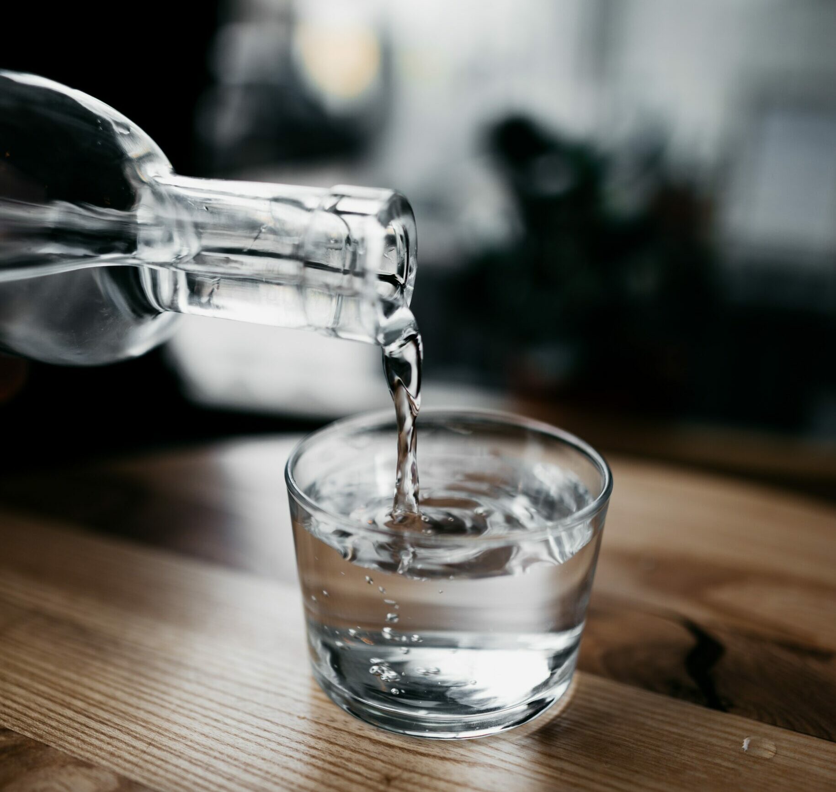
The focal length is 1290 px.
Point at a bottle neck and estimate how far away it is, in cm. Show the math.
Pixel: (278, 252)
Opposite edges: (140, 240), (413, 267)
Apparent size = sqrt((413 - 140)^2 + (267 - 240)^2) = 274 px
Real size ≈ 6.7 cm
Distance = focal length * real size / apparent size = 1290 * 6.7 / 274 = 31.5 cm
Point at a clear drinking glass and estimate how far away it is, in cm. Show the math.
Pixel: (449, 573)
Opposite edges: (411, 733), (481, 413)
Apparent size = sqrt((481 - 411)^2 + (733 - 413)^2) = 328 px
Real size ≈ 8.1 cm
Distance = focal length * real size / apparent size = 1290 * 8.1 / 328 = 31.9 cm
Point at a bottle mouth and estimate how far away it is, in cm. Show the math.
Pixel: (381, 236)
Opposite edges: (358, 187), (410, 300)
Apparent size = sqrt((410 - 358)^2 + (300 - 187)^2) = 124 px
Real size ≈ 3.0 cm
Distance = focal length * real size / apparent size = 1290 * 3.0 / 124 = 31.2 cm
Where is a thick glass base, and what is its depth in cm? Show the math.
Pixel: (438, 719)
Opposite edges: (322, 689), (556, 702)
Apparent size = sqrt((556 - 322)^2 + (702 - 689)^2) = 234 px
Real size ≈ 5.8 cm
Distance = focal length * real size / apparent size = 1290 * 5.8 / 234 = 32.0 cm
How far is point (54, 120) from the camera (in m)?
0.339
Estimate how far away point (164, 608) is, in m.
0.377
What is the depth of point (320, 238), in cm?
30.5
